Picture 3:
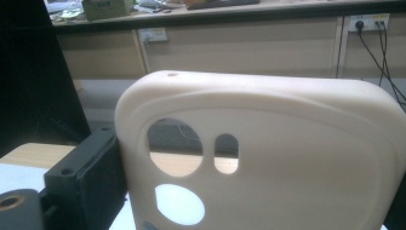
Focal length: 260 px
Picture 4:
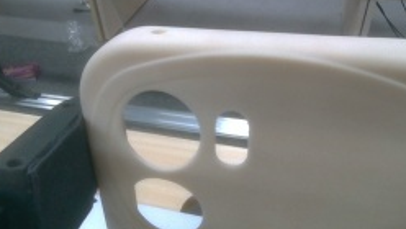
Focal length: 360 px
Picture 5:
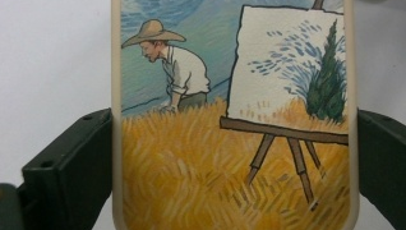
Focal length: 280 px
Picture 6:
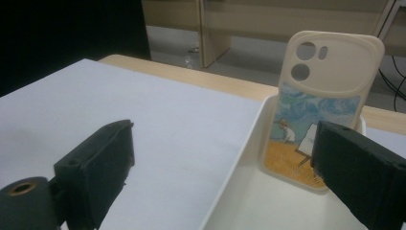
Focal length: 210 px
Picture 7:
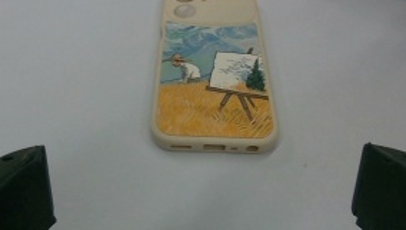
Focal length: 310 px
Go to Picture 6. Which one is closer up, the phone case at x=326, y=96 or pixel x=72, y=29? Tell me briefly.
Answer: Going with the phone case at x=326, y=96.
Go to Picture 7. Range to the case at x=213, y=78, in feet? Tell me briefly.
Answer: I'd say 0.7 feet.
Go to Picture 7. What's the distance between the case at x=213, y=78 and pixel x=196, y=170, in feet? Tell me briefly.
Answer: Somewhere around 0.2 feet.
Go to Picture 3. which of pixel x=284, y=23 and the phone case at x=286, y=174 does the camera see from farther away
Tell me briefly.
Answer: My answer is pixel x=284, y=23.
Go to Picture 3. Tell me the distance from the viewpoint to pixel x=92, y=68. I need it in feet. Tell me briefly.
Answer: It's about 6.3 feet away.
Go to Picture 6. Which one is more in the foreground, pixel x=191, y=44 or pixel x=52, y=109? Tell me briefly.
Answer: Pixel x=52, y=109 is closer to the camera.
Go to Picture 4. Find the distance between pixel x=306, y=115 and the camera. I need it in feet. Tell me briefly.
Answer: 0.2 feet, roughly.
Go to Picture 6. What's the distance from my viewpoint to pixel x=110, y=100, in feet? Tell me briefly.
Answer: Looks like 1.4 feet.
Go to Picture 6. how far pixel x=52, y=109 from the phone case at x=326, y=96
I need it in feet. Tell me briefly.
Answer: I get 1.6 feet.
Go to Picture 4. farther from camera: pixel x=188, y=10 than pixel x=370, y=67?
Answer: Yes.
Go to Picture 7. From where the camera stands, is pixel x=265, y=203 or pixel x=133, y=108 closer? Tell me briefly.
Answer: Pixel x=265, y=203, by the look of it.
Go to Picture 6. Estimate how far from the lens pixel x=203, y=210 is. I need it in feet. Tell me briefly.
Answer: That's 0.8 feet.
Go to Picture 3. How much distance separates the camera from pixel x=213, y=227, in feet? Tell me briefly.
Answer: About 0.3 feet from the camera.
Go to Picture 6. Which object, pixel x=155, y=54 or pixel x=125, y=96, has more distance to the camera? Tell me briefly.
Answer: Pixel x=155, y=54 is further.
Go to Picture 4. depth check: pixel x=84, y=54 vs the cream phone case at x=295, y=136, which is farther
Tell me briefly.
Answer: Looks like pixel x=84, y=54.
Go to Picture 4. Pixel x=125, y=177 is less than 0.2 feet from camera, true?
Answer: No.
